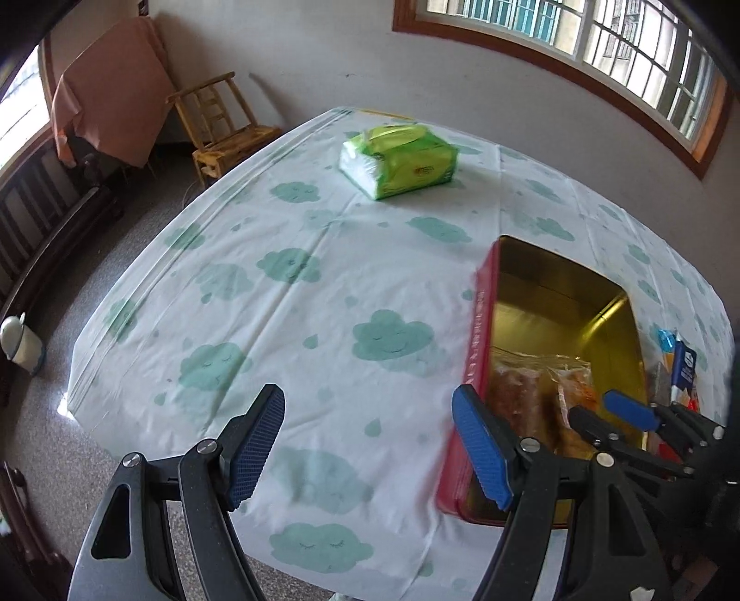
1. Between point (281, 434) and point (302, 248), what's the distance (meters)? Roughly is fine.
0.18
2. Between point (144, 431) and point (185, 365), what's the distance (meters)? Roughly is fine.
0.07
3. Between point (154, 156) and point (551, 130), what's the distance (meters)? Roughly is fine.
2.45
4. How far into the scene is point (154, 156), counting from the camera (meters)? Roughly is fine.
1.42
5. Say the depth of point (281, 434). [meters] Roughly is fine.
0.18
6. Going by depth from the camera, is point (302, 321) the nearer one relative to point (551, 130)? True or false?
true
